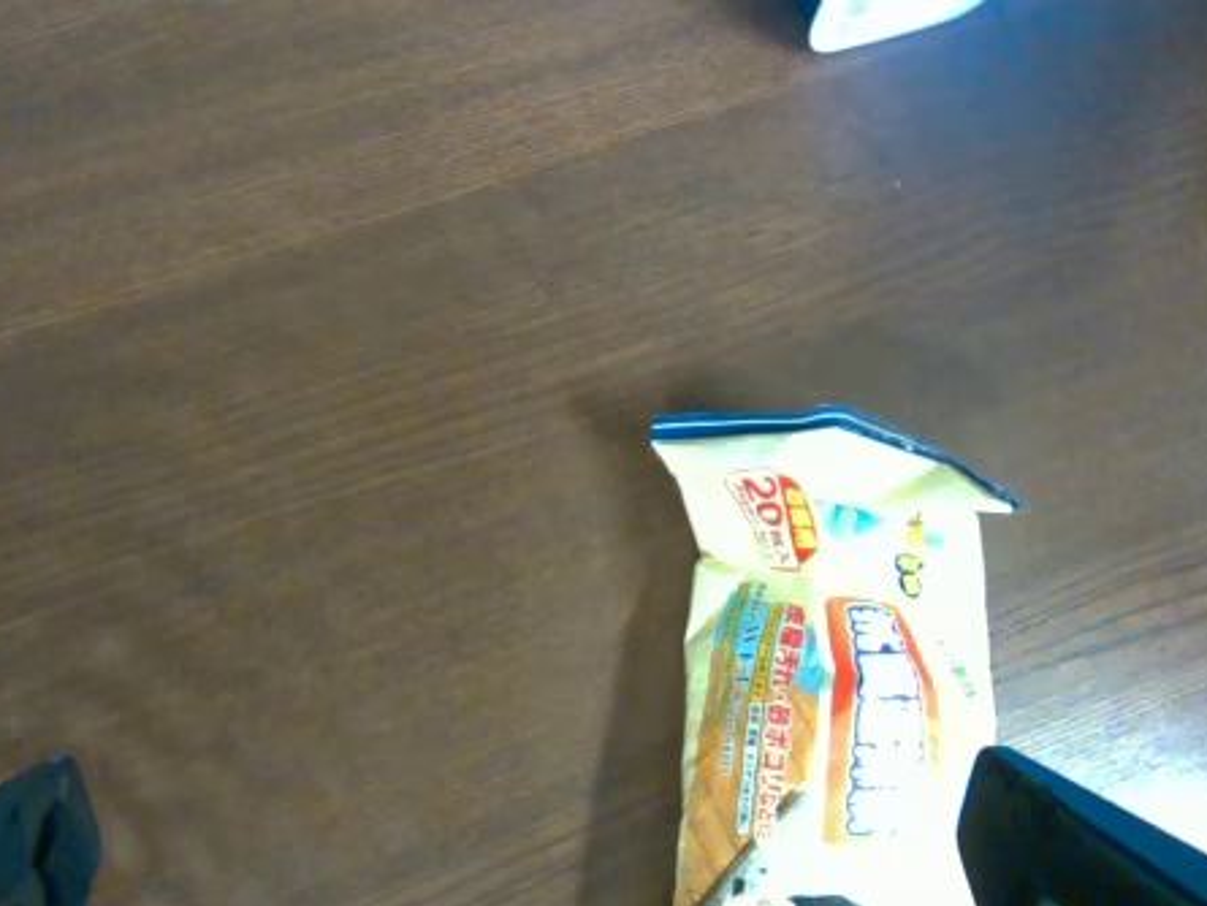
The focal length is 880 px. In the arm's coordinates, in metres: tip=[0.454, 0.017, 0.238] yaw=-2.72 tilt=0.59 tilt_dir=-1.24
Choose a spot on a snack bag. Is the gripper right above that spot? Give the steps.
Snack bag: at (842, 709)
Going straight down, the gripper lands at: (493, 661)
Error right in the image: about 0.115 m
Error up in the image: about -0.012 m
Image right, in the arm's axes = (cos(yaw), sin(yaw)) = (cos(-2.72), sin(-2.72)) = (-0.912, -0.409)
Image up, in the arm's axes = (-sin(yaw), cos(yaw)) = (0.409, -0.912)
Move = error right * image right + error up * image up = 0.115 * (-0.912, -0.409) + (-0.012) * (0.409, -0.912) = (-0.110, -0.036) m
Target = tip + move = (0.454, 0.017) + (-0.110, -0.036) = (0.344, -0.019) m
Length of the move = sqrt((-0.110)^2 + (-0.036)^2) = 0.116 m
Lined up (within 0.02 m)? 0.116 >= 0.02, so no
